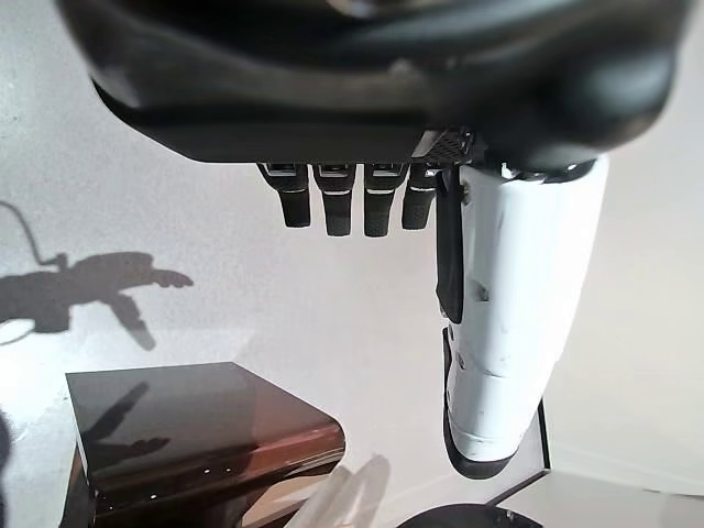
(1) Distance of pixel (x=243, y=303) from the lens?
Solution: 82.0 centimeters
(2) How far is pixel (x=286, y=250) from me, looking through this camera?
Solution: 90.7 centimeters
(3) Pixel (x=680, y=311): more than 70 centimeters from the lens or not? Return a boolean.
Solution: true
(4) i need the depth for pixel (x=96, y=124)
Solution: 66.3 centimeters
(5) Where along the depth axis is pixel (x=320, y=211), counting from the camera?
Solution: 99.2 centimeters
